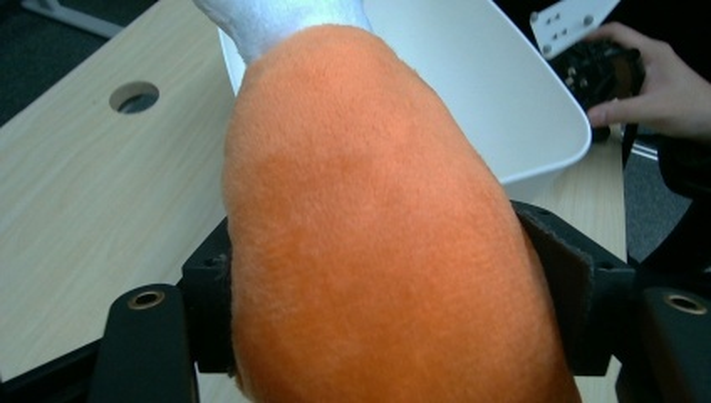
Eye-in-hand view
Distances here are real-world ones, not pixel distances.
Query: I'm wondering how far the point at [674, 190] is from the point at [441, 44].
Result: 31.2 cm
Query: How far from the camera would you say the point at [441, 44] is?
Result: 32.1 cm
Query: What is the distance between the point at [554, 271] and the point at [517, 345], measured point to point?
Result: 2.0 cm
